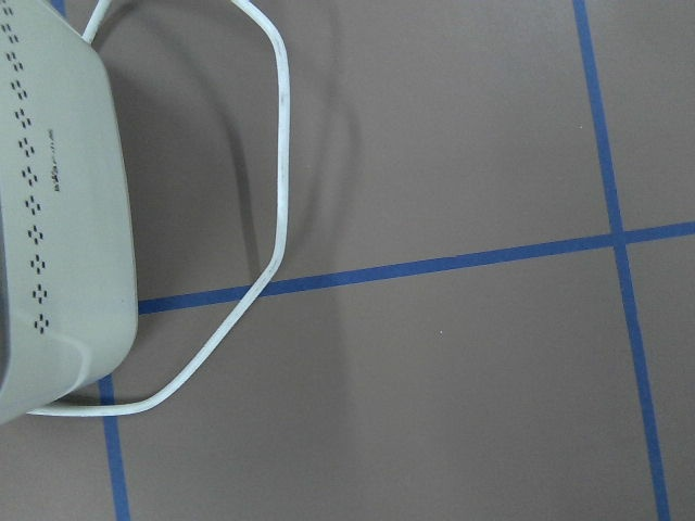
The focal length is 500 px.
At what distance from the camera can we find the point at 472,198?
387 millimetres

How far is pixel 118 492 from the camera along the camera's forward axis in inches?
14.30

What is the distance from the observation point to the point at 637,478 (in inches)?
15.25

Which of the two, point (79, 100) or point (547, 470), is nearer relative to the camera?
point (79, 100)

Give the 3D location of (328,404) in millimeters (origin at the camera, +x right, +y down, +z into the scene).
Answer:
(-14, 105, 375)

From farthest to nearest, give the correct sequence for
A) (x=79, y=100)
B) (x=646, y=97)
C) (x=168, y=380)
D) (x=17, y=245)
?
(x=646, y=97), (x=168, y=380), (x=79, y=100), (x=17, y=245)

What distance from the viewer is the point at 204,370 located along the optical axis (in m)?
0.370

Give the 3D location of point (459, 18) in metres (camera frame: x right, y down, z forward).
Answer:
(0.088, -0.190, 0.392)

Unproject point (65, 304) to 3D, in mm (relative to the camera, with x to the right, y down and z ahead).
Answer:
(-139, 21, 248)

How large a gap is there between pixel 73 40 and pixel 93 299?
159mm

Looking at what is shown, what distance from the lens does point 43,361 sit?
0.754ft

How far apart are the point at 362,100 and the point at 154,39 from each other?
16.2 cm

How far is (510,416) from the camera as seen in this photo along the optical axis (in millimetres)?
383

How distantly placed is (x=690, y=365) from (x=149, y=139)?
451 mm

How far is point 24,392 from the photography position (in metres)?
0.220

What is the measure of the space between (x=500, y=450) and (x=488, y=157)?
0.735 feet

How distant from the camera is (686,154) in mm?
400

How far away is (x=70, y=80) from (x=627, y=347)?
1.392 ft

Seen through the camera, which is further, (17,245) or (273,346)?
(273,346)

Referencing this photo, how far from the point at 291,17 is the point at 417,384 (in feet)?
0.968

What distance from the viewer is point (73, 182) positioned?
0.269 metres

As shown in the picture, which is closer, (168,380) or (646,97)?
(168,380)

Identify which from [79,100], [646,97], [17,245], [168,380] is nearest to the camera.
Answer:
[17,245]
